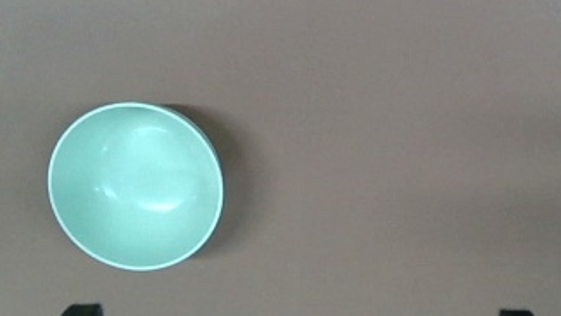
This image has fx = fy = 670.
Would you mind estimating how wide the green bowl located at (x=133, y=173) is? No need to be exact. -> About 134 mm.
